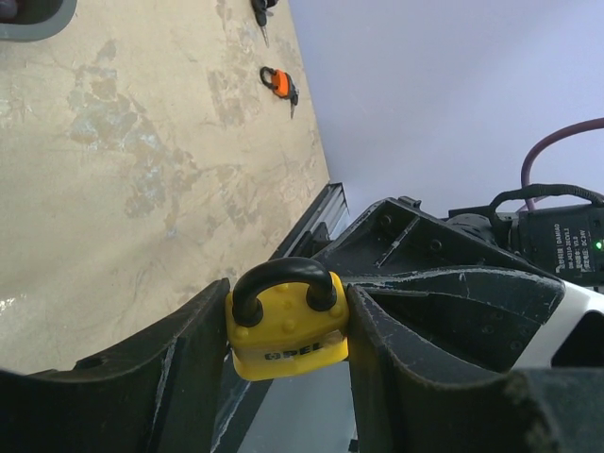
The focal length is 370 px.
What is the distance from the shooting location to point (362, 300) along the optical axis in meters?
0.121

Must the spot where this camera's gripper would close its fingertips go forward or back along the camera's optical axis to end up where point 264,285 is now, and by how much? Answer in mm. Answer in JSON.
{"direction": "back", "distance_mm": 29}

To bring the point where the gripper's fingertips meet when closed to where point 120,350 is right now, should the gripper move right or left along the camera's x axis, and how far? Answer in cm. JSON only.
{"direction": "left", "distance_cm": 3.4}

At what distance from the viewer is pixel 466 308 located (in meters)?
0.199

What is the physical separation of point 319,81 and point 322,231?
14.22 inches

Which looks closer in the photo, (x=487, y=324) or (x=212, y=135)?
(x=487, y=324)

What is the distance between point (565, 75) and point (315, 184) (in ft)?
1.801

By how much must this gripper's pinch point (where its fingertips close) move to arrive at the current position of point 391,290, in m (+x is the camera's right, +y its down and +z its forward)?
(0.046, 0.003, 0.017)

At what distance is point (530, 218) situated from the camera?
9.80 inches

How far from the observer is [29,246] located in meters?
0.273

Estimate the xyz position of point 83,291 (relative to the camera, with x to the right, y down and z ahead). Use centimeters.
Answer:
(-19.1, 5.2, 31.0)

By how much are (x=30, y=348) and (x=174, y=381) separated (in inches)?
10.43

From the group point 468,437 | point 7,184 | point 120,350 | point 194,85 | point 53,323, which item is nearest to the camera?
point 468,437

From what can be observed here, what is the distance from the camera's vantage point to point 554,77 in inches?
28.80

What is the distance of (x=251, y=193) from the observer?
1.890ft

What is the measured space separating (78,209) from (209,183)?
0.607ft

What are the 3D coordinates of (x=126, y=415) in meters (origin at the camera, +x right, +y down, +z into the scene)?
(-0.029, 0.030, 0.058)

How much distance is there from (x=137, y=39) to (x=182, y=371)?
1.350ft

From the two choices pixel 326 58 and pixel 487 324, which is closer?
pixel 487 324

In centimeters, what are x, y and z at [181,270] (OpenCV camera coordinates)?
(-14.5, 4.7, 42.1)

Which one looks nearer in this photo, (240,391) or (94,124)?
(94,124)

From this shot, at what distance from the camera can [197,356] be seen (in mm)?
95

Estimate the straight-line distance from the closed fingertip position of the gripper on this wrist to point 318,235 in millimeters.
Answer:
644

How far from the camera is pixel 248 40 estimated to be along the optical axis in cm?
60.6

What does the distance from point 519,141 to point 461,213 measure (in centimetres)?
61.3

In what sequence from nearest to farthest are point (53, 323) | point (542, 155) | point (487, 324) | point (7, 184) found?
point (487, 324)
point (7, 184)
point (53, 323)
point (542, 155)

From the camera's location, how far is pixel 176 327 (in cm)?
9.6
